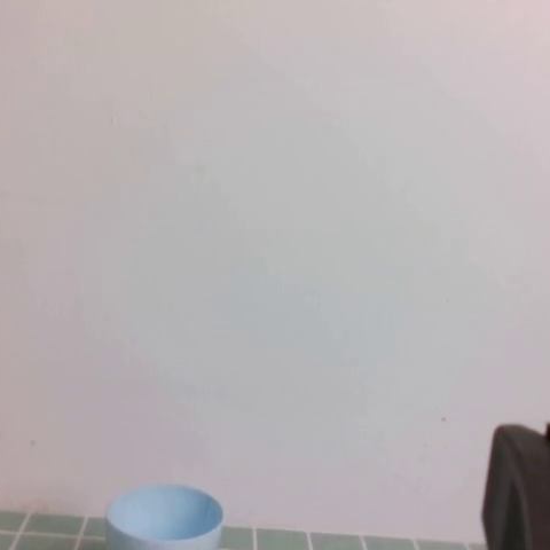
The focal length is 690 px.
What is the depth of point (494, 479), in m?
0.113
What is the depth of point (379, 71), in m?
0.556
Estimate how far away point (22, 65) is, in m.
0.537
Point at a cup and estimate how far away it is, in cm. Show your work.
Position in the image: (156, 516)
Endpoints: (107, 517), (222, 517)
Apparent size = 222 - 107 = 115 px
Actual size ≈ 7.6 cm
Distance = focal length × actual size / apparent size = 690 × 7.6 / 115 = 45.6 cm
